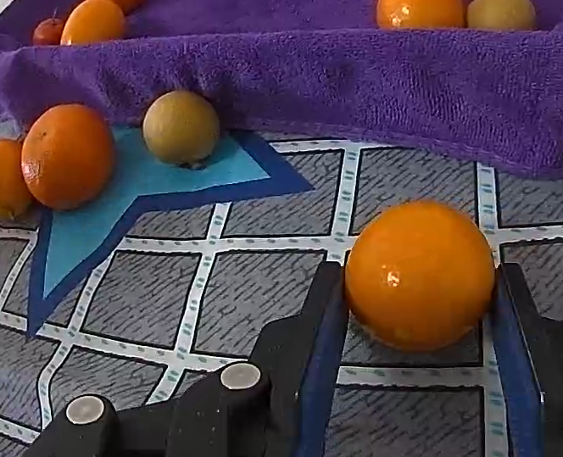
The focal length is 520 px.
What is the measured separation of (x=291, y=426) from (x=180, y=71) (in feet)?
0.449

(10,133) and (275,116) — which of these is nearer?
(275,116)

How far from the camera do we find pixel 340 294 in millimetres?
110

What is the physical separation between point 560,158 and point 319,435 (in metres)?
0.102

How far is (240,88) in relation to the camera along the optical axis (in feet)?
0.568

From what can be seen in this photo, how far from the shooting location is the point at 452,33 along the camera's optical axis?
13.1cm

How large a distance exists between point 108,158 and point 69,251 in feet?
0.123

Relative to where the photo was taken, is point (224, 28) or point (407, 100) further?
point (224, 28)

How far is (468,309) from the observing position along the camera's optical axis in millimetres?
103

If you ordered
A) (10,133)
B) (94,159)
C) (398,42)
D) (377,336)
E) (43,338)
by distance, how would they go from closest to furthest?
1. (377,336)
2. (398,42)
3. (43,338)
4. (94,159)
5. (10,133)

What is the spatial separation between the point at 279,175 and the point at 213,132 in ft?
0.096

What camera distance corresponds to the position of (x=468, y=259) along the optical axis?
0.103m

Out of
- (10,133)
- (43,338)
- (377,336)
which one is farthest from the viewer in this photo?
(10,133)

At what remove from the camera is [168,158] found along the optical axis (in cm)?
18.4

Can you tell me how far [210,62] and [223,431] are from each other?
0.129 meters

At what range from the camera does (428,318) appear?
0.337ft

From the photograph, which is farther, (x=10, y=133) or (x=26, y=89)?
(x=10, y=133)

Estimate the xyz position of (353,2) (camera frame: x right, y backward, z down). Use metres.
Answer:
(0.028, -0.210, -0.097)

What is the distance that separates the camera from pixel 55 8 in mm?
286

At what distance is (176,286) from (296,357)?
3.13 inches

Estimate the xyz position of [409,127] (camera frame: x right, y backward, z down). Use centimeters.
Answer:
(3.9, -15.4, -3.1)

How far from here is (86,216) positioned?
0.637 feet

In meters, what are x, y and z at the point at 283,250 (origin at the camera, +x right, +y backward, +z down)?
(0.001, -0.154, 0.006)
